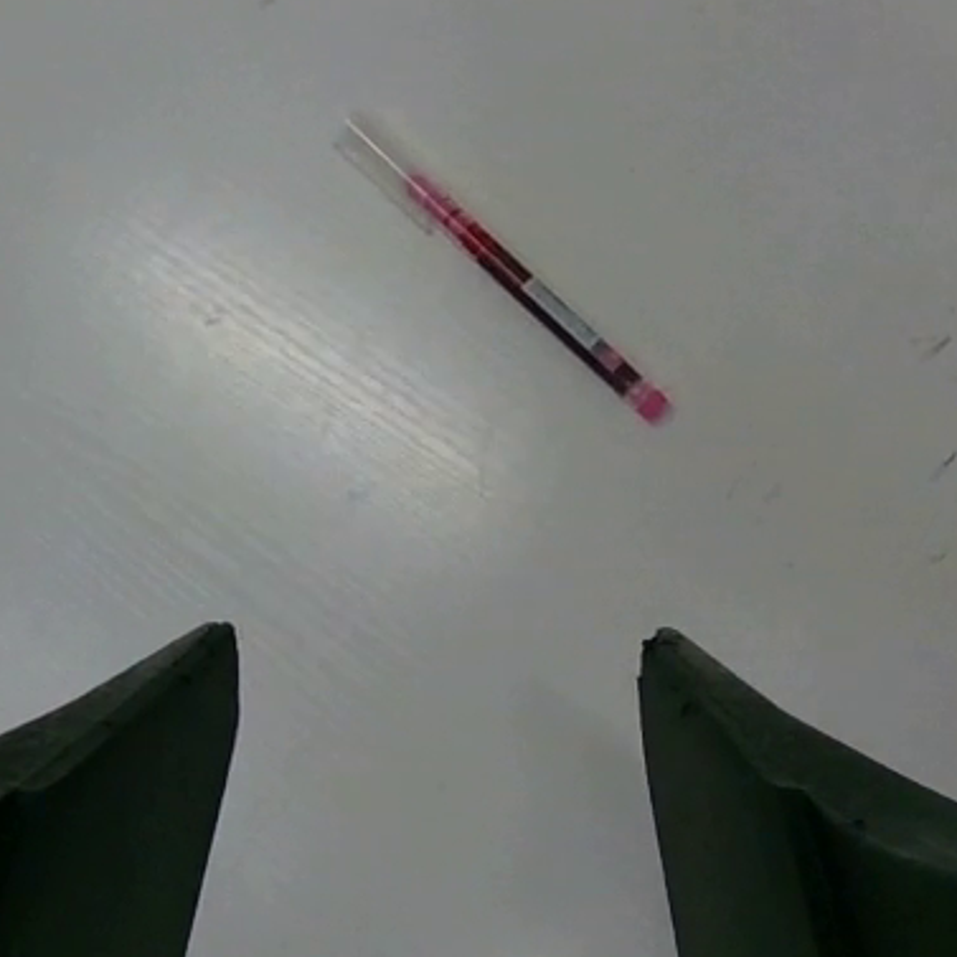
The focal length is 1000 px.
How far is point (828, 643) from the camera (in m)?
0.302
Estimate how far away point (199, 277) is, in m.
0.339
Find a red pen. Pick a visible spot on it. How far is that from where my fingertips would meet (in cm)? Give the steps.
Where the fingertips would meet: at (434, 649), depth ~ 14.9 cm
Red pen: at (415, 191), depth ~ 32.9 cm
Forward = object depth - fingertip depth = 32.9 - 14.9 = 18.0 cm
Right of the fingertips ~ -1.4 cm
Down from the fingertips ~ -12.8 cm
Distance = sqrt(forward**2 + right**2 + down**2) = sqrt(18.0**2 + (-1.4)**2 + (-12.8)**2) = 22.1 cm
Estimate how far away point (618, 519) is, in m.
0.313
